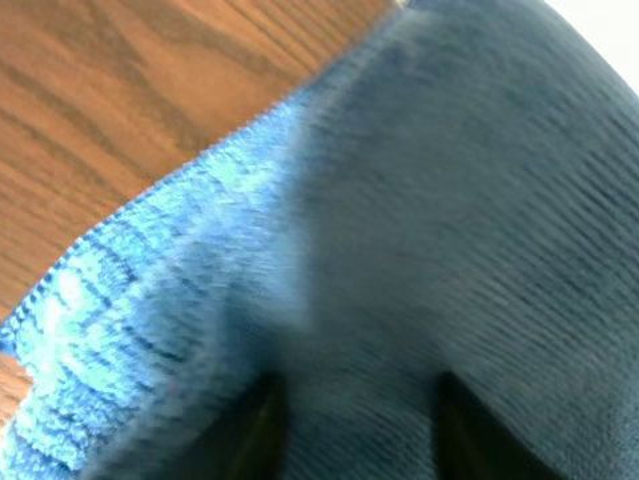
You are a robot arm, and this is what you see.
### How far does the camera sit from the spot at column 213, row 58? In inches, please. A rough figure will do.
That's 8 in.

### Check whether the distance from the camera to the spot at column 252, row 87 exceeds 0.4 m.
No.

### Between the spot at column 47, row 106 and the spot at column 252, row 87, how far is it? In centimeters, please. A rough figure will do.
Roughly 8 cm in a straight line.

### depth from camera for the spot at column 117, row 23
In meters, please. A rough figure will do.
0.18 m.

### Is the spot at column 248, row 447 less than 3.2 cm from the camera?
No.

